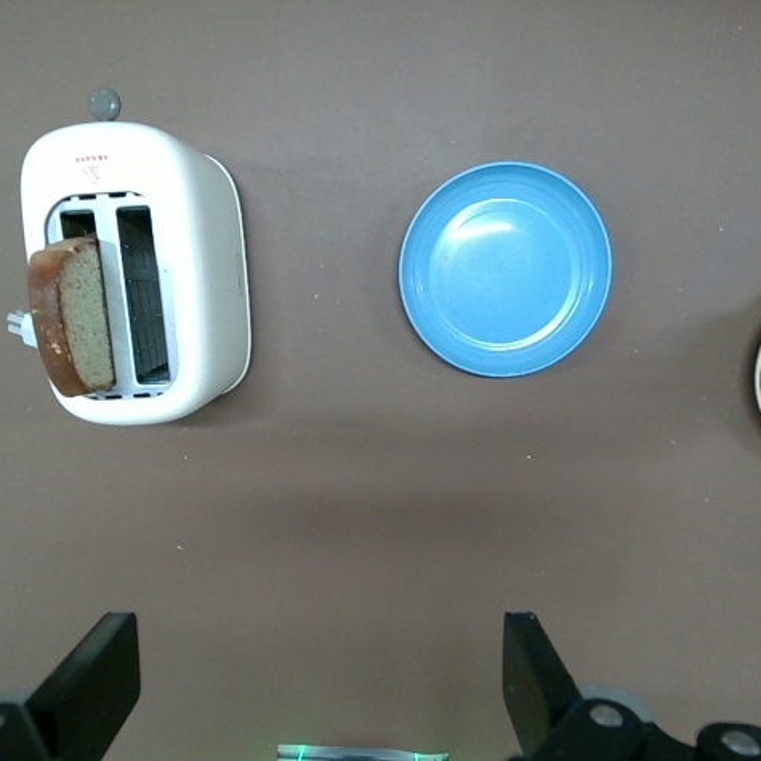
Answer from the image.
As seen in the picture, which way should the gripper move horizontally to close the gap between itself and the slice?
left
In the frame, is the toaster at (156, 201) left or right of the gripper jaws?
left
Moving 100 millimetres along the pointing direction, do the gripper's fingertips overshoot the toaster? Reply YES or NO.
NO
